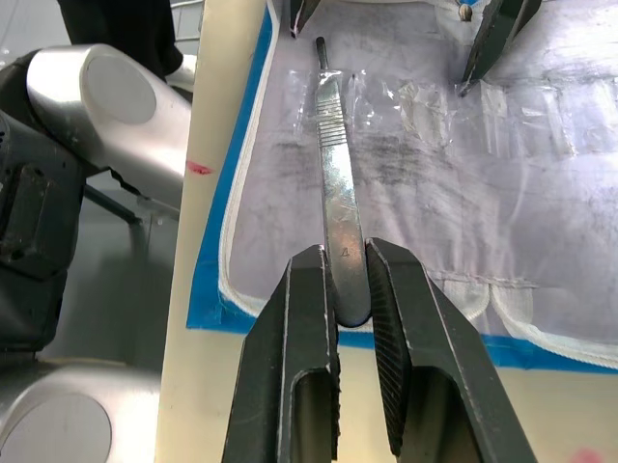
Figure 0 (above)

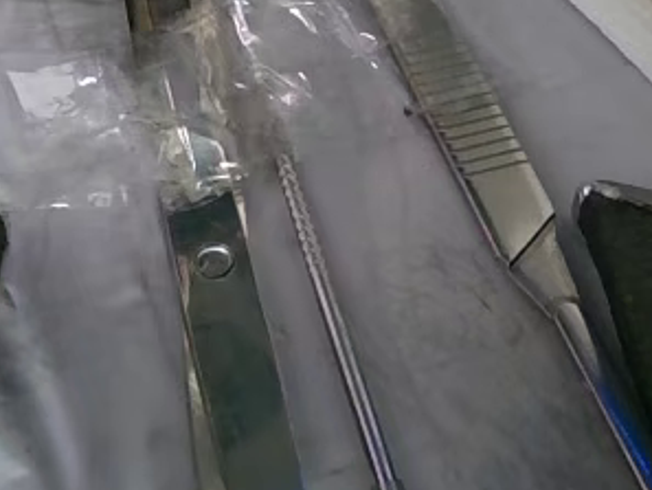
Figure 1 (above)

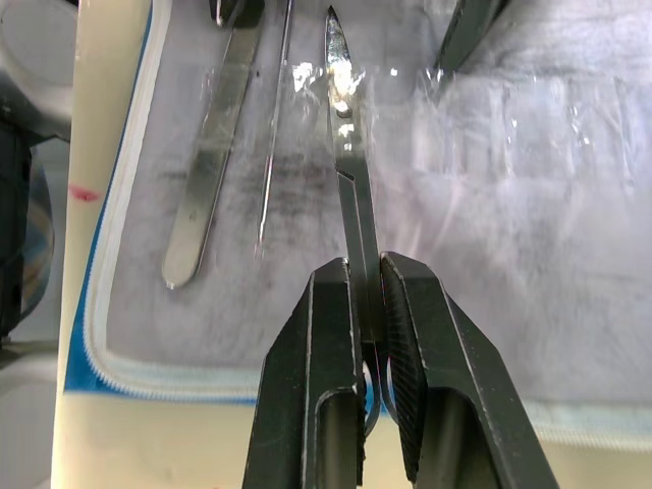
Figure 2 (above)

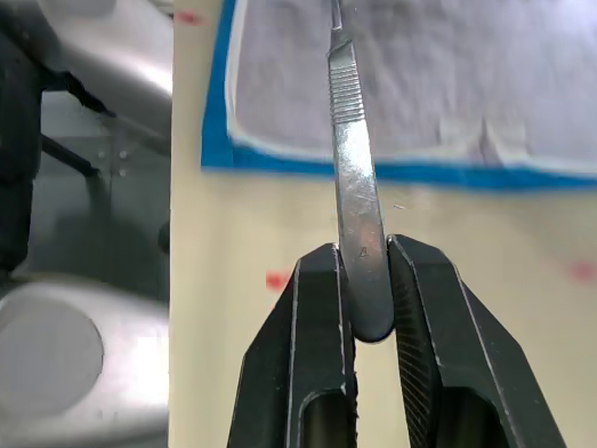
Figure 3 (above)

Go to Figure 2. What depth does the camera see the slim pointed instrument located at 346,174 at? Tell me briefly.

Close to 11.9 cm.

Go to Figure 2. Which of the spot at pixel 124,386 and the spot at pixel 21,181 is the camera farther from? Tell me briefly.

That would be the spot at pixel 21,181.

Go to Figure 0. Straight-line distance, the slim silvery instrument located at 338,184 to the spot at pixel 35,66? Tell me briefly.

About 26.2 cm apart.

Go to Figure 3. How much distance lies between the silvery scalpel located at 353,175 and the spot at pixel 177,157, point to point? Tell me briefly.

Approximately 5.9 cm.

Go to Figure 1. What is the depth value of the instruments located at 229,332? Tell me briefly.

Its depth is about 9.7 cm.

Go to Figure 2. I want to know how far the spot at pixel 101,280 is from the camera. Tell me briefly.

That's 11.5 cm.

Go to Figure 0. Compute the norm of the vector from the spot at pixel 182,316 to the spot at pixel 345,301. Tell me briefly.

Close to 5.7 cm.

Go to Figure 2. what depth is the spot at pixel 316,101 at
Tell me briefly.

I'd say 12.6 cm.

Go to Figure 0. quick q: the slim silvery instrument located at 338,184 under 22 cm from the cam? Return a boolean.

True

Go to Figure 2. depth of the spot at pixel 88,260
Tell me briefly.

About 11.7 cm.

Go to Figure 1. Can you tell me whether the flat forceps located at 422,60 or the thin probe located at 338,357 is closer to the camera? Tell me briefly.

The closer one is the thin probe.

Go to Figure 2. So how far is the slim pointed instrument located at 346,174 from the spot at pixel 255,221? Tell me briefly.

About 3.0 cm.

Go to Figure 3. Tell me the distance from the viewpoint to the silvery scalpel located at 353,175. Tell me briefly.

The depth is 10.8 cm.

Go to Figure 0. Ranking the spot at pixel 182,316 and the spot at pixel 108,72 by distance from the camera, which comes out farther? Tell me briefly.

The spot at pixel 108,72, I'd say.

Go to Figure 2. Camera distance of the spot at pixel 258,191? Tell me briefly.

About 12.1 cm.

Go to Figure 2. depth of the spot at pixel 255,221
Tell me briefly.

Estimated at 12.0 cm.

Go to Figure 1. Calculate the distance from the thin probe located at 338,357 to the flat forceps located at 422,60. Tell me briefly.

About 4.5 cm.

